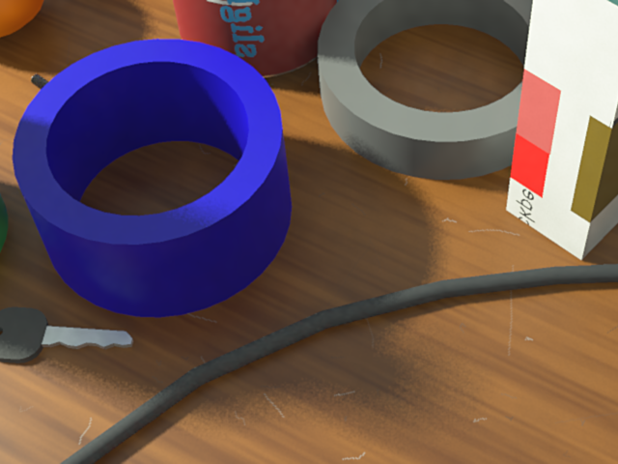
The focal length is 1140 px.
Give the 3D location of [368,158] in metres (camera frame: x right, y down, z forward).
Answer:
(0.025, -0.031, 0.475)

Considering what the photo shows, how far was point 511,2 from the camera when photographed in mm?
492

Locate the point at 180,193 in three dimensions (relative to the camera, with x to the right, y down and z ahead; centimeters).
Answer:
(-5.3, -1.6, 47.2)

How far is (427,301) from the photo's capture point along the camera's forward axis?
0.429 m

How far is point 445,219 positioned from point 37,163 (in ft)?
0.524

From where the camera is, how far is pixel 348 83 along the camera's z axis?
0.470 metres

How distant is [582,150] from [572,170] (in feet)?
0.044

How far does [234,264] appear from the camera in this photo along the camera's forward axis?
42.7 cm

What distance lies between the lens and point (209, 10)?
1.560 feet

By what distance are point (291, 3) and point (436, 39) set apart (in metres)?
0.078

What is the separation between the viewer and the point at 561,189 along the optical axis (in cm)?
42.0

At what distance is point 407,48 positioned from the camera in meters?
0.513

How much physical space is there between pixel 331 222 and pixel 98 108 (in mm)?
104

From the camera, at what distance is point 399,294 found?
0.428 m

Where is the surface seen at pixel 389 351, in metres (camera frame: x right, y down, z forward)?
(0.030, 0.044, 0.422)

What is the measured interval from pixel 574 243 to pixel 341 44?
131 millimetres

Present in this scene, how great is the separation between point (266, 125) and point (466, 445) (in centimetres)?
13.8

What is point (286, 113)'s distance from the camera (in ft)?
1.622
